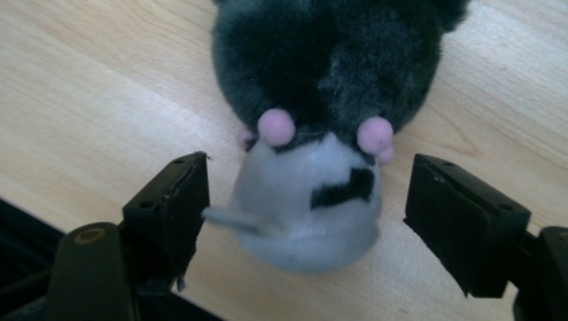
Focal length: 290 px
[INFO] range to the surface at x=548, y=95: 4.4 in.
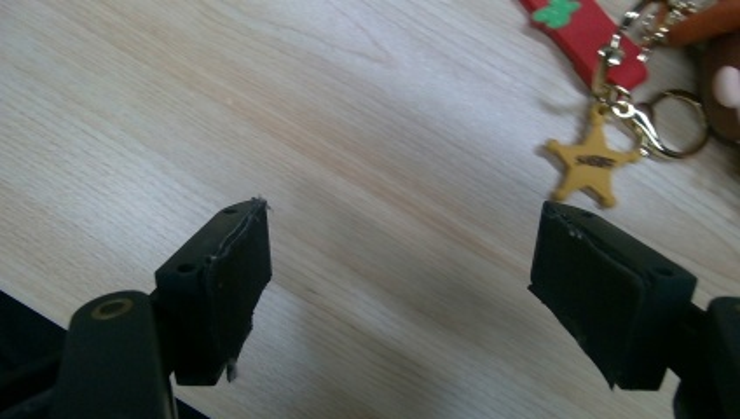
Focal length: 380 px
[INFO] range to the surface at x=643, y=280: 2.5 in.
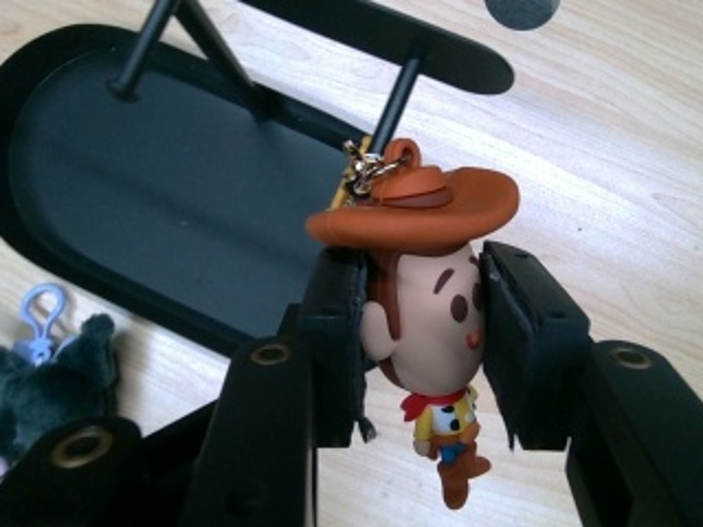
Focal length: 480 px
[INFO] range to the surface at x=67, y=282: 12.7 in.
